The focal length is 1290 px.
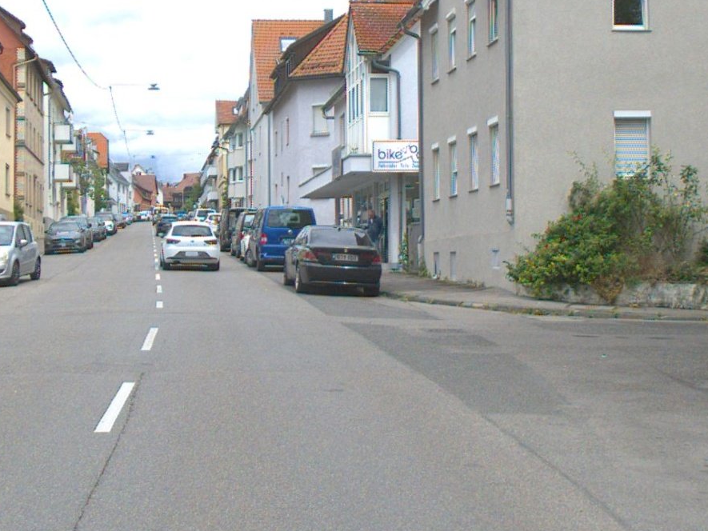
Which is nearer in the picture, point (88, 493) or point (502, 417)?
point (88, 493)

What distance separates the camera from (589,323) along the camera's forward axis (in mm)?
21175

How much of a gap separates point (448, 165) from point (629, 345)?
15802mm

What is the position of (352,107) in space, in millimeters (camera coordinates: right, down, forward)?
(-50, -5156, 44095)

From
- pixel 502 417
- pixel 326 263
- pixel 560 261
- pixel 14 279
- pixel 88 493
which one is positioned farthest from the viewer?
pixel 14 279

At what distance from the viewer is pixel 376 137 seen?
41599 mm

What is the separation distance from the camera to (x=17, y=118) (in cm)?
7399

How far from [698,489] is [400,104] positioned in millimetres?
34147

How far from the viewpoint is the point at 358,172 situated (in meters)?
41.9

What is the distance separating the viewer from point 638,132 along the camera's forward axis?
27002mm

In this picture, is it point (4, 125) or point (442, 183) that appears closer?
point (442, 183)

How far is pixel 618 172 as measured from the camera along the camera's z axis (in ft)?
88.0

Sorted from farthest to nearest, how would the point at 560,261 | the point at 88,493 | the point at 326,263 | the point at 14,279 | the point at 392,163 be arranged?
the point at 392,163 → the point at 14,279 → the point at 326,263 → the point at 560,261 → the point at 88,493

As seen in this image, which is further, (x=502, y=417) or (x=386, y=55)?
(x=386, y=55)

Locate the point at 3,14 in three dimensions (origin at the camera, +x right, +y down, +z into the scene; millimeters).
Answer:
(-21351, -14581, 77312)

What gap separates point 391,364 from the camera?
1448cm

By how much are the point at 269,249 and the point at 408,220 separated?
192 inches

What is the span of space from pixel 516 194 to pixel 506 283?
1997 millimetres

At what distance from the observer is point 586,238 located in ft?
85.3

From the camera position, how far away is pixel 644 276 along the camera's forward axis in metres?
25.9

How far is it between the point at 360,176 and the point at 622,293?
1853 cm

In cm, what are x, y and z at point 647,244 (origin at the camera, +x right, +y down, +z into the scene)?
(583, -41, 2604)

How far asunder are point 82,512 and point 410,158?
3434 centimetres
